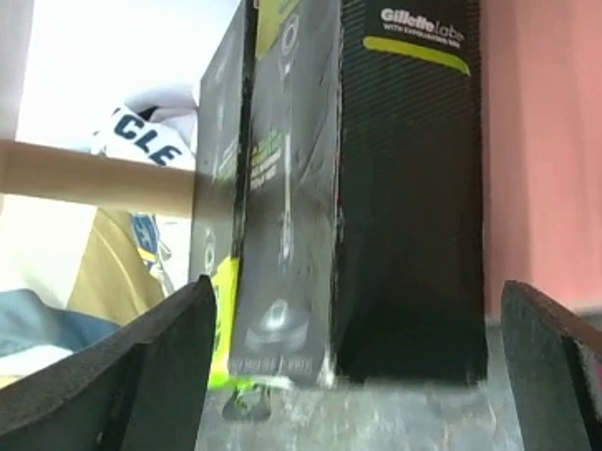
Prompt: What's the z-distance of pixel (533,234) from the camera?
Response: 18.0 centimeters

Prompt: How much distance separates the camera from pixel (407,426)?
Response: 28.5 centimeters

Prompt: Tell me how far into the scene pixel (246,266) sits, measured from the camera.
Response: 26.3 centimeters

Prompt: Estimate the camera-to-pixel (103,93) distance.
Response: 62.3 centimeters

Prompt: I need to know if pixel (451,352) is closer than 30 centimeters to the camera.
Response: yes

